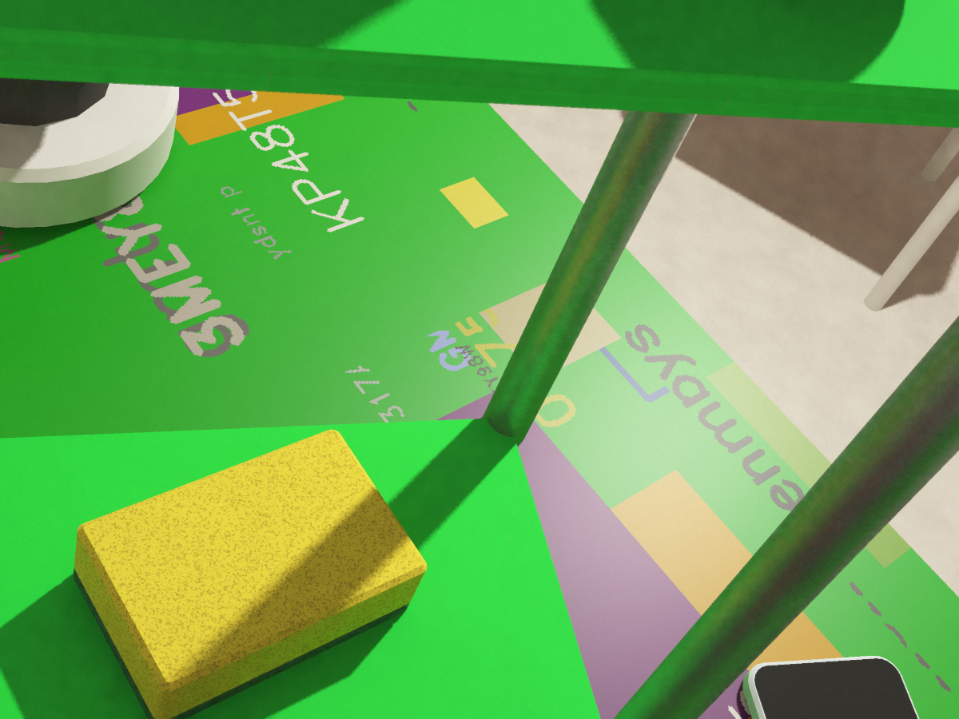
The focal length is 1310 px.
Input: How far back from the lens is the spot at pixel 261,709 (cm)? Leave out the unit.
Output: 45.5
Input: I want to know how far the sponge seen at 244,574 is from the camera. Answer in cm. Leave out the unit.
Output: 44.8
Input: Looking at this photo, what's the depth of the spot at pixel 600,304 (cm)? Leave out the unit.
Output: 63.8
